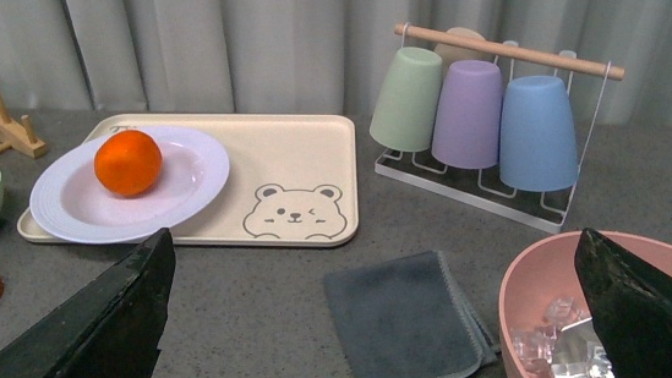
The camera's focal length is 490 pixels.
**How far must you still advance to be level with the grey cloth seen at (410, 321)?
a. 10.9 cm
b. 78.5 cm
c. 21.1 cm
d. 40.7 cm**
c. 21.1 cm

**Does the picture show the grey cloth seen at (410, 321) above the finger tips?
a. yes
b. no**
b. no

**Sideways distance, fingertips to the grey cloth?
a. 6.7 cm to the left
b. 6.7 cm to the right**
b. 6.7 cm to the right

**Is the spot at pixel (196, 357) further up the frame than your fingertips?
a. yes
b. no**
b. no

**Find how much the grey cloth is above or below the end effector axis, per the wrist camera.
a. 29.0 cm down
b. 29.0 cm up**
a. 29.0 cm down

